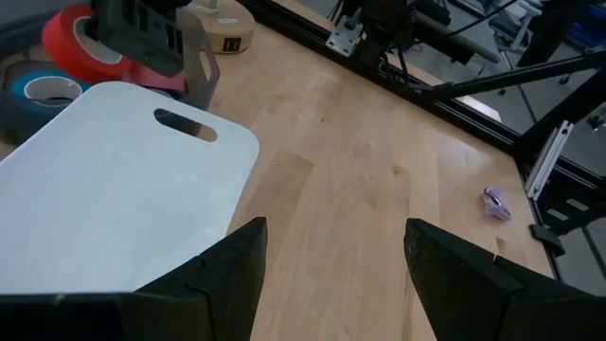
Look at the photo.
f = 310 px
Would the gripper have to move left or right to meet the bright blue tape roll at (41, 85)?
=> Left.
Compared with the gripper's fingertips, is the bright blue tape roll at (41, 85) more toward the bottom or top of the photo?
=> Top.
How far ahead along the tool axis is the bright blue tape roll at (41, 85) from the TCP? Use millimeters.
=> 194 millimeters.
